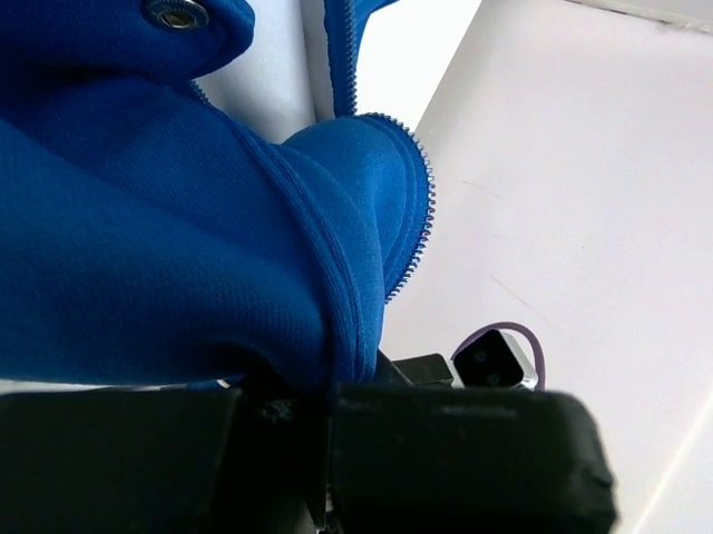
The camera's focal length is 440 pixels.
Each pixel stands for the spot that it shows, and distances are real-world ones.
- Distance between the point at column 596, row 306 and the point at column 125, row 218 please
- The segment joining the point at column 596, row 306 and the point at column 125, row 218 has a length of 0.712 m.
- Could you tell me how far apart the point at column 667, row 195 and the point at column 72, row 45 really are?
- Straight-line distance, the point at column 667, row 195 to the point at column 72, row 45: 0.774 m.
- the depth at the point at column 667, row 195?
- From the lens, the point at column 667, row 195 is about 0.658 m away.
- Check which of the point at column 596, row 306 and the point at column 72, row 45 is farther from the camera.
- Of the point at column 596, row 306 and the point at column 72, row 45, the one farther from the camera is the point at column 596, row 306.
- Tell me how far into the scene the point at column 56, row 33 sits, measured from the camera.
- The distance between the camera and the point at column 56, row 33 comes out to 0.101 m.
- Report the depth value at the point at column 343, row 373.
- The point at column 343, row 373 appears at a camera distance of 0.089 m.
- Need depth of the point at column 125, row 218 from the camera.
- In this image, the depth of the point at column 125, row 218 is roughly 0.083 m.
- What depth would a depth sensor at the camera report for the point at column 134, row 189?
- Seen from the camera, the point at column 134, row 189 lies at a depth of 0.090 m.
